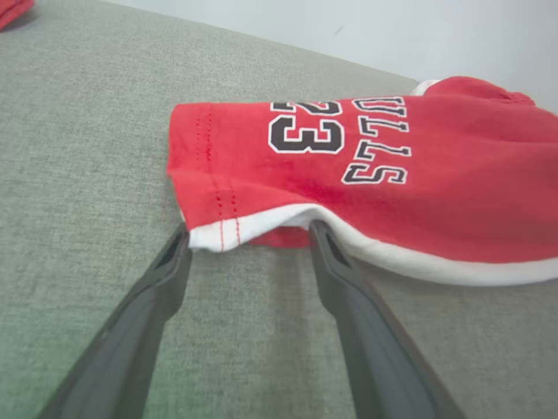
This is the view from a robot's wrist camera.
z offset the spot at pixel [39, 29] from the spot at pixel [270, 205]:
8.4 cm
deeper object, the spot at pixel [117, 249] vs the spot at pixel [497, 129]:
the spot at pixel [497, 129]
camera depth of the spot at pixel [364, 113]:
13.8 cm
